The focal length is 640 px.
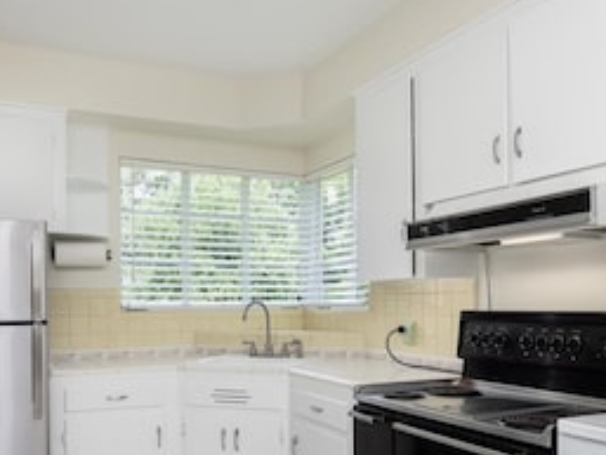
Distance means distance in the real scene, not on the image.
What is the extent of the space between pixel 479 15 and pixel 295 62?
1463mm

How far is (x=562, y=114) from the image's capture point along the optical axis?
2112 millimetres

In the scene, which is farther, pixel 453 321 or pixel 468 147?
pixel 453 321

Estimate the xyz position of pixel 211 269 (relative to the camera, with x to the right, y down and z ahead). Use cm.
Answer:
(-61, 30, 429)

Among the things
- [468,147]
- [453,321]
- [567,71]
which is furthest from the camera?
[453,321]

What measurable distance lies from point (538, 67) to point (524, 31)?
152 millimetres

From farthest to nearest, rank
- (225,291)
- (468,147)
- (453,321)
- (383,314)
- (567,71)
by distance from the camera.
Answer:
(225,291)
(383,314)
(453,321)
(468,147)
(567,71)

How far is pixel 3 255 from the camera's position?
3020 mm

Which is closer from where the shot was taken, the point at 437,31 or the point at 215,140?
the point at 437,31

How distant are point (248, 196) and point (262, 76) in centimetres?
82

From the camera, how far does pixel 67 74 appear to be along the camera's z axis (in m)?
3.68

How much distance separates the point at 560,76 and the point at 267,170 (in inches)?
101

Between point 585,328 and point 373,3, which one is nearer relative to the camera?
point 585,328

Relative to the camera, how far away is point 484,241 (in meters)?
2.41

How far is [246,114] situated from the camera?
13.4 feet

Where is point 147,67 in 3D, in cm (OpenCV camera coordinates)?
(-90, -91, 386)

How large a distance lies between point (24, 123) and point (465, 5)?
7.66ft

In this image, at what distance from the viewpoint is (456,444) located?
194cm

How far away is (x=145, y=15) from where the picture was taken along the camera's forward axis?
321cm

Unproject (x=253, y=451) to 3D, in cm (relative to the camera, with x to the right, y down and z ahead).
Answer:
(-26, 118, 325)

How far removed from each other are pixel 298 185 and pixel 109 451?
7.20 ft

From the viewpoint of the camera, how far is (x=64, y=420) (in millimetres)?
3171

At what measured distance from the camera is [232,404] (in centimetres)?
332
